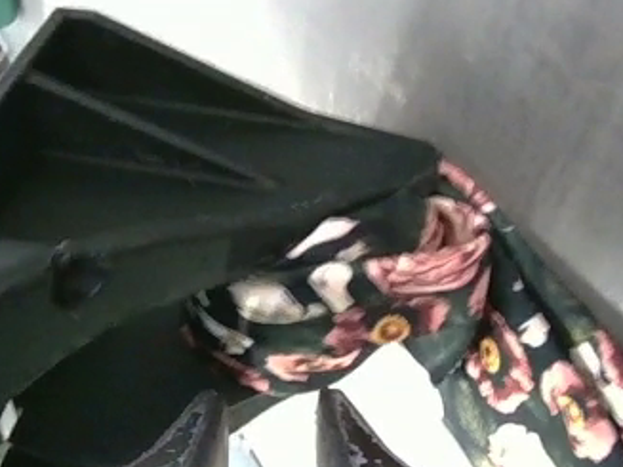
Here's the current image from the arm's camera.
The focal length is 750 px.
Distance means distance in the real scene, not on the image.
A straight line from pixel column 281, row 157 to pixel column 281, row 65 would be 7 centimetres long.
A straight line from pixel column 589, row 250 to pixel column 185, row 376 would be 9 centimetres long.
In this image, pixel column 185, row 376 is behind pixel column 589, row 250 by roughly 3 centimetres.
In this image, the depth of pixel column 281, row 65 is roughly 20 centimetres.
